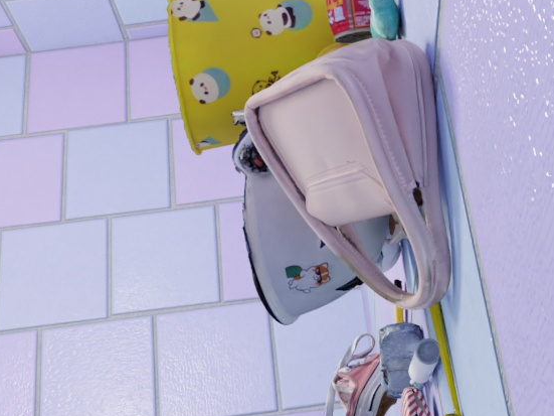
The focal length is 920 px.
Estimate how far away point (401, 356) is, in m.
1.11
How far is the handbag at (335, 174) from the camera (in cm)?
79.7
